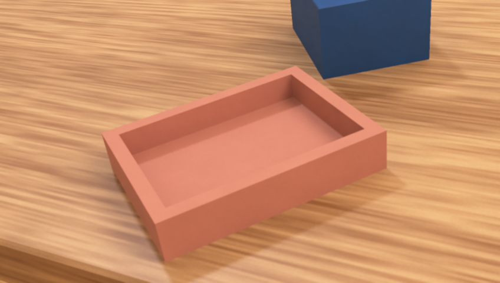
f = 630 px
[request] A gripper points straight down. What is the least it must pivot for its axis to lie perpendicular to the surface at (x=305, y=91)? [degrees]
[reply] 90
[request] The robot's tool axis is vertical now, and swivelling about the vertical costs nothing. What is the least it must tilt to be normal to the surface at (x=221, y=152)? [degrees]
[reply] 0
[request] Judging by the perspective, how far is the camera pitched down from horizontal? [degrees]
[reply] 33
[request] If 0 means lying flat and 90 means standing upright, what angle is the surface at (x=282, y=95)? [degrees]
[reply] 90
